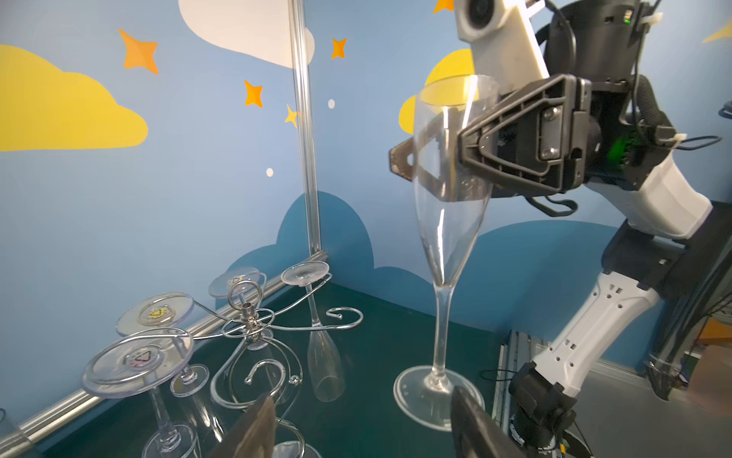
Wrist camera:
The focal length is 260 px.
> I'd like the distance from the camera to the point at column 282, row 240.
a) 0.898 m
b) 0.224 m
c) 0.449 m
a
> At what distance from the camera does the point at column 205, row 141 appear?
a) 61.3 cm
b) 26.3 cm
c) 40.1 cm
a
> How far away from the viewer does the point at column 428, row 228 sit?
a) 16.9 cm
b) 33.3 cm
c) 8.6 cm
a
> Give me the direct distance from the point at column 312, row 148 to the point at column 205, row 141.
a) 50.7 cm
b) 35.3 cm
b
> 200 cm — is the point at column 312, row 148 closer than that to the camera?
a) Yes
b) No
a
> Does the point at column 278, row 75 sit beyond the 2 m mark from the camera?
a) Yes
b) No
b
